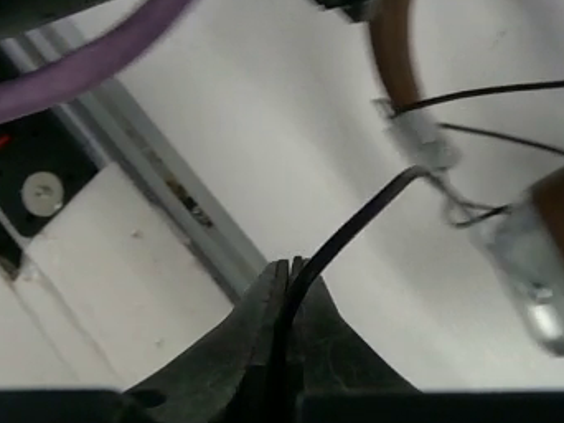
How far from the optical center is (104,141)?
430 mm

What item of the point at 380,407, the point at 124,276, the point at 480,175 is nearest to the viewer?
the point at 380,407

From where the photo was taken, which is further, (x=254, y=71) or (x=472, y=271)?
(x=254, y=71)

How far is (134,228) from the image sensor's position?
421mm

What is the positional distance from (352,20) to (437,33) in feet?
0.537

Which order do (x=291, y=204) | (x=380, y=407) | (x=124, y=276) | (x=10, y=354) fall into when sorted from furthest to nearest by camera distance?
(x=10, y=354)
(x=124, y=276)
(x=291, y=204)
(x=380, y=407)

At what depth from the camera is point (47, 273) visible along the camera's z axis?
0.442 meters

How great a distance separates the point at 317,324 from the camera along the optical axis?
0.102 metres

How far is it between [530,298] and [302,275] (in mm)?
141

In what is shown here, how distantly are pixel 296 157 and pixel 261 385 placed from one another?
31.5cm

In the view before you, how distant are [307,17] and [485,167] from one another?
137 mm

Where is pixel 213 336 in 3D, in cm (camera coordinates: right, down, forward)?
(-1.0, 1.8, 9.8)

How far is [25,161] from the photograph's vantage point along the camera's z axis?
442mm

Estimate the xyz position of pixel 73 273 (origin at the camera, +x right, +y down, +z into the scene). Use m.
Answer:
(-0.136, 0.040, 0.435)

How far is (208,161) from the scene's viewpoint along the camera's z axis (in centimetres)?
40.8

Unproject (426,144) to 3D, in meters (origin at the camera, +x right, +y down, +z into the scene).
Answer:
(0.059, -0.027, 0.264)

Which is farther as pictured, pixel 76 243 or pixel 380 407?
pixel 76 243

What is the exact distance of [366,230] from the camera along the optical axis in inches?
14.88

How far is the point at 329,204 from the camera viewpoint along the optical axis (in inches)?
15.15

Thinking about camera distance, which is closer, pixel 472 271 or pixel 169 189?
pixel 472 271

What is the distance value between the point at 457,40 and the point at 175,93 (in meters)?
0.176

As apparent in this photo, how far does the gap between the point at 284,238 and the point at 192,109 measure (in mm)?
100

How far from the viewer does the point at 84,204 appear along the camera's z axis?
1.415 feet
